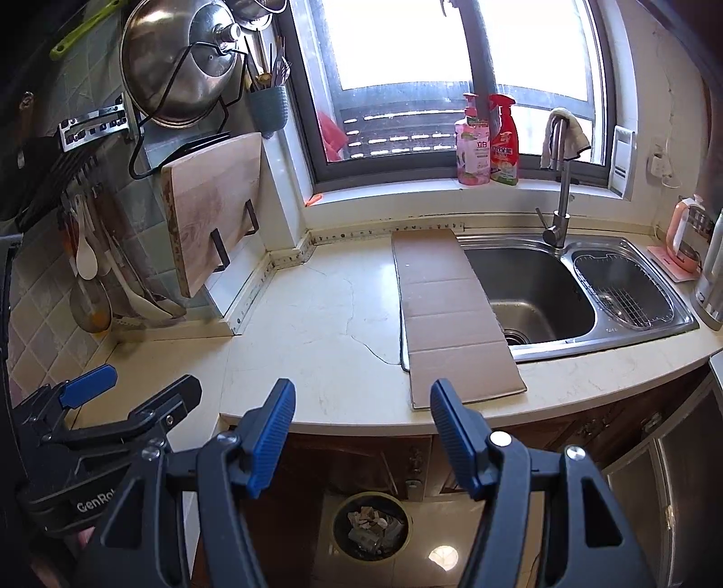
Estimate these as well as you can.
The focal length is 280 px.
[INFO] nearer of the spot at pixel (244, 211) and the spot at pixel (343, 171): spot at pixel (244, 211)
[INFO] further back: the spot at pixel (446, 118) or the spot at pixel (492, 484): spot at pixel (446, 118)
[INFO] which farther the spot at pixel (349, 466) or the spot at pixel (525, 419): spot at pixel (349, 466)
[INFO] the spot at pixel (349, 466)–the spot at pixel (244, 211) distance (inches): 23.8
[INFO] Euclidean the spot at pixel (343, 171)–the spot at pixel (563, 440) (inches): 37.8
[INFO] camera-to-spot at pixel (563, 440) distance (inches): 17.4
